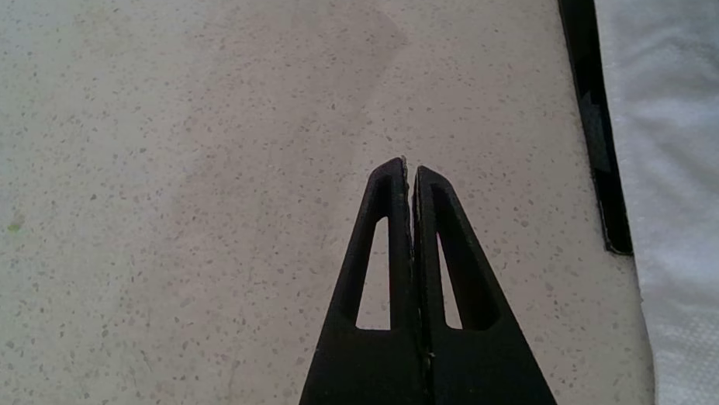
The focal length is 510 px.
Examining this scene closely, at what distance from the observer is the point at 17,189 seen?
30.8 centimetres

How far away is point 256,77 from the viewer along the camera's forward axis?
345 millimetres

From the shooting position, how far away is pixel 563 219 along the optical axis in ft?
0.96

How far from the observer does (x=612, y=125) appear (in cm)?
32.0

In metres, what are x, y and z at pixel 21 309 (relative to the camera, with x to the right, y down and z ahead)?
(-0.185, 0.058, 0.273)

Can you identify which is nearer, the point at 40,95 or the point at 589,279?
the point at 589,279

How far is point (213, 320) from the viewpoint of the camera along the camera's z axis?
26.9 cm

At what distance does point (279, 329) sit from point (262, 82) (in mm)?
169

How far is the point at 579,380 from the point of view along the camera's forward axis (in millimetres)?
254

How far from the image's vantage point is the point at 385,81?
1.121 feet

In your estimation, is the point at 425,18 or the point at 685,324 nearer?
the point at 685,324

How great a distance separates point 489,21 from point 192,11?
0.726ft

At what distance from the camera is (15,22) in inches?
14.87

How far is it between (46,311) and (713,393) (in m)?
0.35

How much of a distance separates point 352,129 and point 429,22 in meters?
0.11

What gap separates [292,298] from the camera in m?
0.27

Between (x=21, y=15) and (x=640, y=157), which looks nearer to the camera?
(x=640, y=157)

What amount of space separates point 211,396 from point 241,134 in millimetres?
158

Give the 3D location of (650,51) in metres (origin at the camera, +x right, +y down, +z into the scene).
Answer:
(0.197, -0.102, 0.341)

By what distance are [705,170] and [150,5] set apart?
1.310 ft

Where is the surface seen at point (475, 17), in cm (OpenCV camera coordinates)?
(8.5, -13.6, 36.9)
